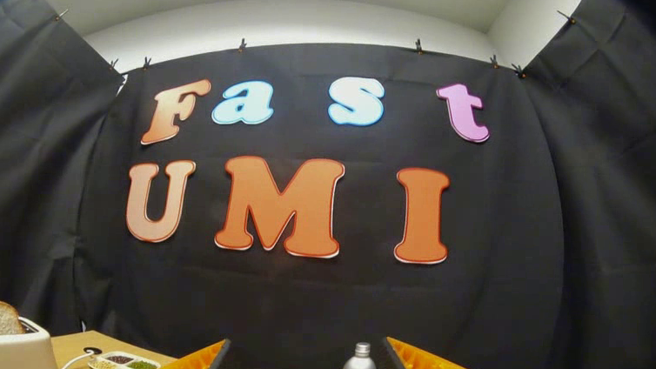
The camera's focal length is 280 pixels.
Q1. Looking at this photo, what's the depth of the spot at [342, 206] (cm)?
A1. 78.1

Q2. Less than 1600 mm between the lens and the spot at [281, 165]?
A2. yes

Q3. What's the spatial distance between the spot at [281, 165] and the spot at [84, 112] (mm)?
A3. 1020

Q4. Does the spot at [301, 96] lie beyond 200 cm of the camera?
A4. no

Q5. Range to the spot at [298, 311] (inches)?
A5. 26.9

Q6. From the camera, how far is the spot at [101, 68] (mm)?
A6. 986

